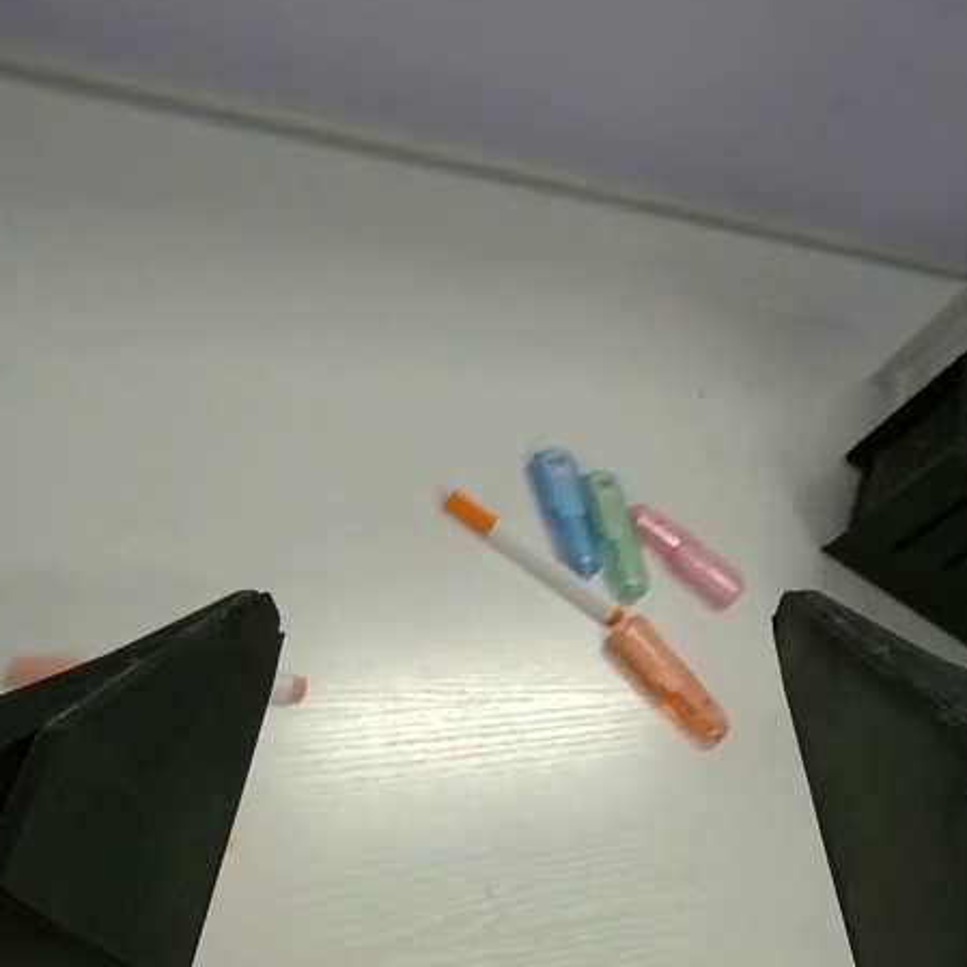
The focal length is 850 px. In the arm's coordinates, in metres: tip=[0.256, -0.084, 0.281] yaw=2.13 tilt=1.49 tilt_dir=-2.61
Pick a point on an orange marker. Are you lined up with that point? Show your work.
Orange marker: at (640, 647)
Spot straight below the gripper: (306, 885)
Gap right in the image: about 0.163 m
Gap up in the image: about 0.135 m
Image right, in the arm's axes = (cos(yaw), sin(yaw)) = (cos(2.13), sin(2.13)) = (-0.531, 0.848)
Image up, in the arm's axes = (-sin(yaw), cos(yaw)) = (-0.848, -0.531)
Move = gap right * image right + gap up * image up = 0.163 * (-0.531, 0.848) + 0.135 * (-0.848, -0.531) = (-0.201, 0.067) m
Target = tip + move = (0.256, -0.084) + (-0.201, 0.067) = (0.055, -0.017) m
Length of the move = sqrt((-0.201)^2 + 0.067^2) = 0.212 m
Lined up (within 0.02 m)? 0.212 >= 0.02, so no
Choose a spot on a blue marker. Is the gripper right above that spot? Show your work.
Blue marker: at (554, 470)
Spot straight below the gripper: (306, 885)
Gap right in the image: about 0.108 m
Gap up in the image: about 0.243 m
Image right, in the arm's axes = (cos(yaw), sin(yaw)) = (cos(2.13), sin(2.13)) = (-0.531, 0.848)
Image up, in the arm's axes = (-sin(yaw), cos(yaw)) = (-0.848, -0.531)
Move = gap right * image right + gap up * image up = 0.108 * (-0.531, 0.848) + 0.243 * (-0.848, -0.531) = (-0.263, -0.037) m
Target = tip + move = (0.256, -0.084) + (-0.263, -0.037) = (-0.007, -0.121) m
Length of the move = sqrt((-0.263)^2 + (-0.037)^2) = 0.266 m
Lined up (within 0.02 m)? 0.266 >= 0.02, so no
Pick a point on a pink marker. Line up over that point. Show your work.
Pink marker: at (692, 561)
Spot straight below the gripper: (306, 885)
Gap right in the image: about 0.202 m
Gap up in the image: about 0.200 m
Image right, in the arm's axes = (cos(yaw), sin(yaw)) = (cos(2.13), sin(2.13)) = (-0.531, 0.848)
Image up, in the arm's axes = (-sin(yaw), cos(yaw)) = (-0.848, -0.531)
Move = gap right * image right + gap up * image up = 0.202 * (-0.531, 0.848) + 0.200 * (-0.848, -0.531) = (-0.277, 0.065) m
Target = tip + move = (0.256, -0.084) + (-0.277, 0.065) = (-0.021, -0.019) m
Length of the move = sqrt((-0.277)^2 + 0.065^2) = 0.285 m
Already lined up (within 0.02 m)? 0.285 >= 0.02, so no
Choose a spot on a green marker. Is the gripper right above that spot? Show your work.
Green marker: at (610, 517)
Spot straight below the gripper: (306, 885)
Gap right in the image: about 0.146 m
Gap up in the image: about 0.218 m
Image right, in the arm's axes = (cos(yaw), sin(yaw)) = (cos(2.13), sin(2.13)) = (-0.531, 0.848)
Image up, in the arm's axes = (-sin(yaw), cos(yaw)) = (-0.848, -0.531)
Move = gap right * image right + gap up * image up = 0.146 * (-0.531, 0.848) + 0.218 * (-0.848, -0.531) = (-0.262, 0.008) m
Target = tip + move = (0.256, -0.084) + (-0.262, 0.008) = (-0.006, -0.076) m
Length of the move = sqrt((-0.262)^2 + 0.008^2) = 0.262 m
Lined up (within 0.02 m)? 0.262 >= 0.02, so no
